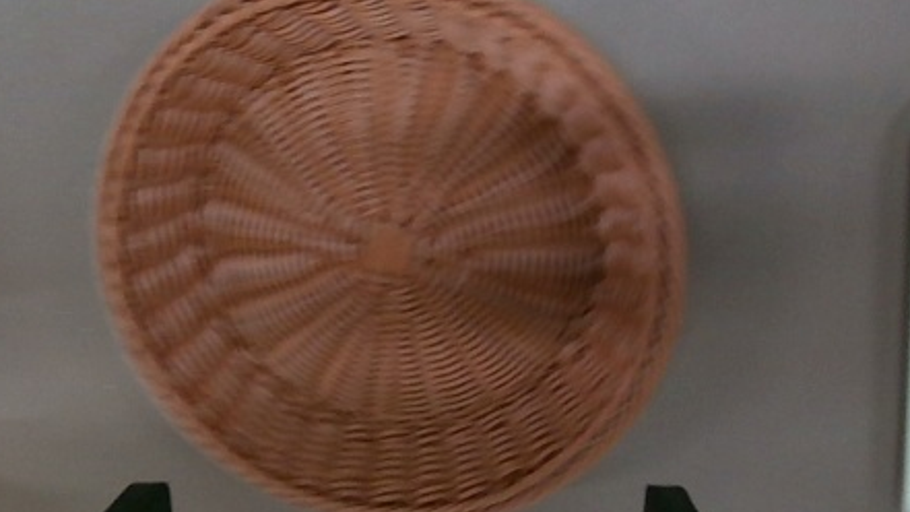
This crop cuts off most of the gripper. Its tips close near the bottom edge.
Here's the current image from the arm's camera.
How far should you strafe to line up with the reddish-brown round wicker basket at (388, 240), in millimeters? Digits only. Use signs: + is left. 32
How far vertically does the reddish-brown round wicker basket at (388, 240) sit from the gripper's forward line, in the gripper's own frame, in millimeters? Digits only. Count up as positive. 7
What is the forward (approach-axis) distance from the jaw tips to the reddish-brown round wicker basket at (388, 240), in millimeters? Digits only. 274
